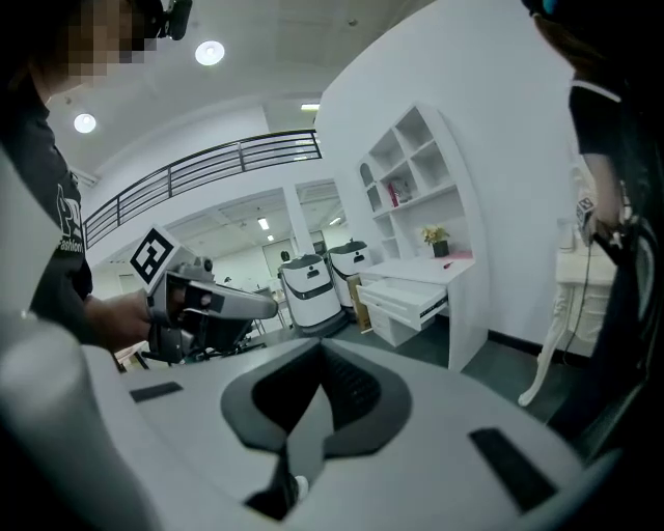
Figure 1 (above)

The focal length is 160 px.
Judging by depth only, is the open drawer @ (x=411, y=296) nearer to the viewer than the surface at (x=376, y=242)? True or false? True.
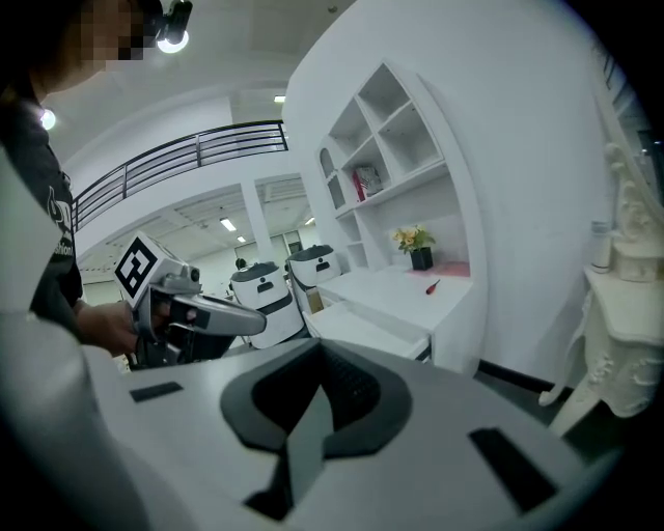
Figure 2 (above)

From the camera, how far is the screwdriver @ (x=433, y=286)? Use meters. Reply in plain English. The depth of the screwdriver @ (x=433, y=286) is 0.62 m.
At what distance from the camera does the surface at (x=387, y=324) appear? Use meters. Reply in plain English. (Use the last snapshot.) The range from the camera to the surface at (x=387, y=324) is 0.62 m.
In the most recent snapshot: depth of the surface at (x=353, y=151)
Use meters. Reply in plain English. The range from the camera to the surface at (x=353, y=151) is 1.13 m.
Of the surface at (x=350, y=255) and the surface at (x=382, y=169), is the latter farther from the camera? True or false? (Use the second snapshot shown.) False.
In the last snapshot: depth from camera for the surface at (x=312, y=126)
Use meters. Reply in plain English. The surface at (x=312, y=126) appears at a camera distance of 1.57 m.
